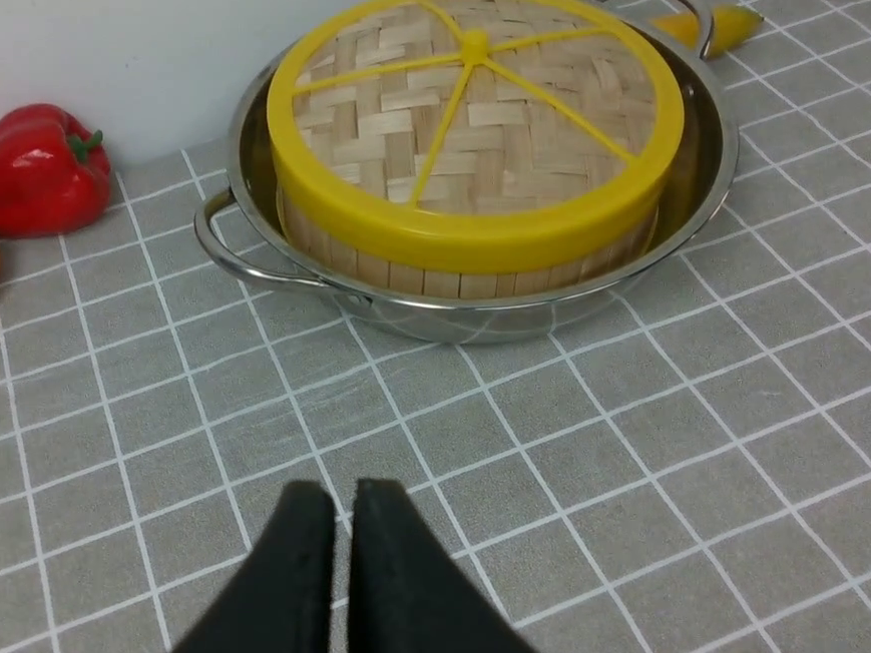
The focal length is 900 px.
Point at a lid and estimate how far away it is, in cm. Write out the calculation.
Location: (475, 103)
Opposite edges: (270, 129), (682, 129)
Size in pixels = 682 - 270 = 412 px
Physical size ~ 21.1 cm
Depth = focal length * physical size / size in pixels = 900 * 21.1 / 412 = 46.1 cm
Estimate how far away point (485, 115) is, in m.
0.453
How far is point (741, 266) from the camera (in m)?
0.510
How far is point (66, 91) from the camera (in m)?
0.580
